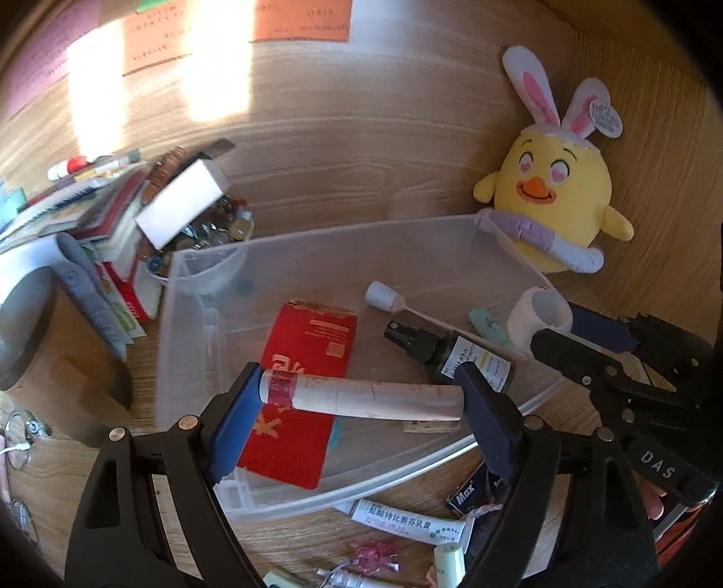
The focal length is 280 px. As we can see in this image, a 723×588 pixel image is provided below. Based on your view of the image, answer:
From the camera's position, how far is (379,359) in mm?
204

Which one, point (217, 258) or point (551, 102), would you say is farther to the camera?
point (551, 102)

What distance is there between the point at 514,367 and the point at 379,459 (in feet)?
0.348

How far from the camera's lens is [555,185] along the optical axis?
219mm

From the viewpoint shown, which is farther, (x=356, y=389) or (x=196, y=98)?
(x=196, y=98)

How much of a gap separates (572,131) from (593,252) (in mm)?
145

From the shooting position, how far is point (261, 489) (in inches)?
5.16

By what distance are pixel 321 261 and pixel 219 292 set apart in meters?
0.084

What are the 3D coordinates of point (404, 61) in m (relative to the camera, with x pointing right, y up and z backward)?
(0.042, 0.224, -0.199)

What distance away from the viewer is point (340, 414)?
0.322ft

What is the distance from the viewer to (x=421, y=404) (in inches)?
3.72

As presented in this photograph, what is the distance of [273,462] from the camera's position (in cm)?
11.5

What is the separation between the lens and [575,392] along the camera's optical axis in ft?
0.623

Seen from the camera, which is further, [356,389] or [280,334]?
[280,334]

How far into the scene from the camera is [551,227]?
23.0 centimetres

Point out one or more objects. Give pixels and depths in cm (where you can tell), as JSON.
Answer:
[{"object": "white-capped tube", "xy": [384, 298], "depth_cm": 22.3}, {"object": "red packet", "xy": [307, 362], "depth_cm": 16.7}, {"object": "clear plastic bin", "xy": [312, 253]}, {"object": "dark dropper bottle", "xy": [452, 355], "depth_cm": 16.4}]

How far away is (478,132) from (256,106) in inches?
9.99

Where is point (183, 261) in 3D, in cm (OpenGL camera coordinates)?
(-11.9, 2.1, -15.9)
